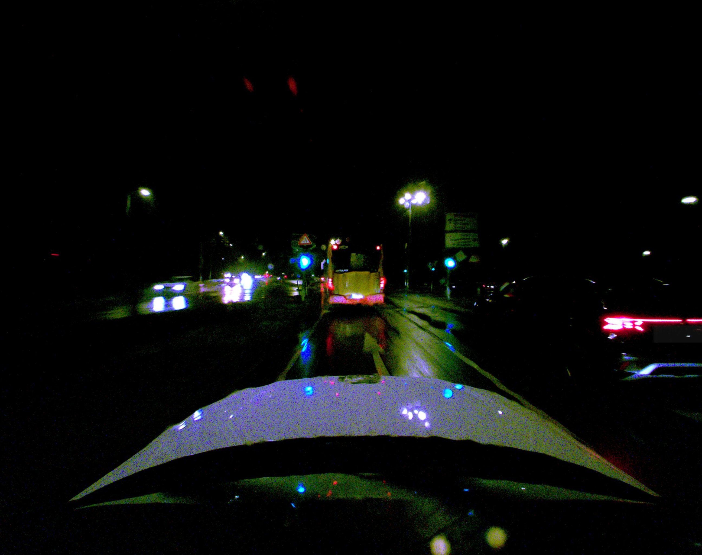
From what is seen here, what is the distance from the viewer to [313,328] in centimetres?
798

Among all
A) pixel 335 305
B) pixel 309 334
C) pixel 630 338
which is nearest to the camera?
pixel 630 338

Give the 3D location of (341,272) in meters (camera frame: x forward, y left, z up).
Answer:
(11.13, 0.63, 0.16)

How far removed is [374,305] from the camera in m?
11.3

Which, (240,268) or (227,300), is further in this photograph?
(227,300)

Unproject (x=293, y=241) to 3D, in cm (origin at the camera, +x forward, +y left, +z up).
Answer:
(1635, 386, 214)

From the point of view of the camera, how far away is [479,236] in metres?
17.1

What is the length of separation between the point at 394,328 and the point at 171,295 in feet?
65.1

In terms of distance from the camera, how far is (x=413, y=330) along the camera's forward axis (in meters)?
7.39

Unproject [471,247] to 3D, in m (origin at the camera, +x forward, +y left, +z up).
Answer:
(17.17, -7.59, 1.83)

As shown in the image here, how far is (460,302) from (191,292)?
21.1 metres

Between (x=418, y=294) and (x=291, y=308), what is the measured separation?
12.2 meters

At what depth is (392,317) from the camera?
9.85 metres

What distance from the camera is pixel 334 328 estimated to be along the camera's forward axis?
1099 cm

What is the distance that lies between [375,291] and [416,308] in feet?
7.77

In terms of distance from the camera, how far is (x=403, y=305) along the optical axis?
13825 millimetres

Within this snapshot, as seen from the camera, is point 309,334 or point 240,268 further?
point 309,334

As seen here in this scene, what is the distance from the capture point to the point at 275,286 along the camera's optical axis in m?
6.29

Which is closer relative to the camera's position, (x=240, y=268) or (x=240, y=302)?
(x=240, y=268)

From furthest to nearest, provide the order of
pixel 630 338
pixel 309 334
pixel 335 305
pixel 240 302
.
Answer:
pixel 240 302, pixel 335 305, pixel 309 334, pixel 630 338

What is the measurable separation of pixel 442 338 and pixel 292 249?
474 inches

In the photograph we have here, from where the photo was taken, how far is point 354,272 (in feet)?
36.6

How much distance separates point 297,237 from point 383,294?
760 centimetres
